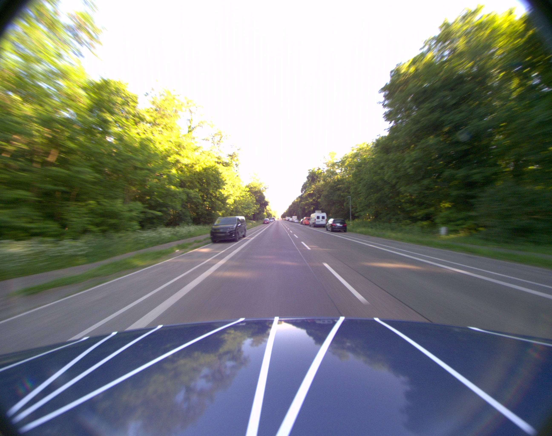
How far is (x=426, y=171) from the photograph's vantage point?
51.6ft

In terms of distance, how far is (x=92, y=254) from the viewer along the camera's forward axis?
9.12 meters

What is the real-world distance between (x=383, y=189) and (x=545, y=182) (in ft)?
44.5

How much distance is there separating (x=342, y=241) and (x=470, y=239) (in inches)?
323

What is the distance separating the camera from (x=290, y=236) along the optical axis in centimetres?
1716

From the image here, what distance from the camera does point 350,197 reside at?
35772 millimetres

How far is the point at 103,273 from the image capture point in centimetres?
699

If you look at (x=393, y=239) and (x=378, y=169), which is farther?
(x=378, y=169)

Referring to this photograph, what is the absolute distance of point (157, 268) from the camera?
7430mm

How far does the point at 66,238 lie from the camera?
9.66m

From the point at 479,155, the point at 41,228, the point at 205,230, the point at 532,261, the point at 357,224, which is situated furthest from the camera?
the point at 357,224

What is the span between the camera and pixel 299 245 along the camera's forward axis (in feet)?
38.0

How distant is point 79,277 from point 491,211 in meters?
20.1

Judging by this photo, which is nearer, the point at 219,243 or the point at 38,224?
the point at 38,224

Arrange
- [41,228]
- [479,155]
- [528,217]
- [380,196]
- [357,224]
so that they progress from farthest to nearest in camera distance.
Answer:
[357,224] > [380,196] > [479,155] > [528,217] > [41,228]

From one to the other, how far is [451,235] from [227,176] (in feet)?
107

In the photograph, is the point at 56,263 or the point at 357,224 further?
the point at 357,224

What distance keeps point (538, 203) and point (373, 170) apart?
15.9m

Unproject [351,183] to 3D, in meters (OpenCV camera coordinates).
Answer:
(13.08, -6.51, 34.24)

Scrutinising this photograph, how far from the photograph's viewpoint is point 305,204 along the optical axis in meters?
69.8

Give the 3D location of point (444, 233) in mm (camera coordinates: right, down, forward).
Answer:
(12791, 1009, 14790)

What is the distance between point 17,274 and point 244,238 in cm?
1217

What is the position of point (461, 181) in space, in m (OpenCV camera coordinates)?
(13.68, -2.85, 14.38)
